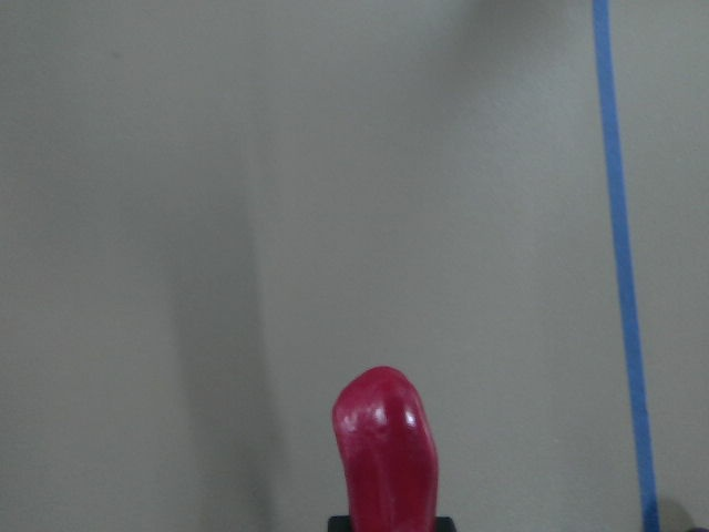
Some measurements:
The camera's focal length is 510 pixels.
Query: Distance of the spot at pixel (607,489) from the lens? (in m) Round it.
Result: About 0.28 meters from the camera.
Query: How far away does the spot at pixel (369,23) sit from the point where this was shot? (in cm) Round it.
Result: I'd say 29 centimeters.
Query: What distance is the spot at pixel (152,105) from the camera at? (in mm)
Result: Close to 273 millimeters.
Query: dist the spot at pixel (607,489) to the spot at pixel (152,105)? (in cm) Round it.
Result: 32 centimeters or so.
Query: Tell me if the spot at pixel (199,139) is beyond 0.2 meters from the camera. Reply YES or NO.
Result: YES.
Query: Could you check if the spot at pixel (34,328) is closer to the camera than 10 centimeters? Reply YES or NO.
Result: NO.
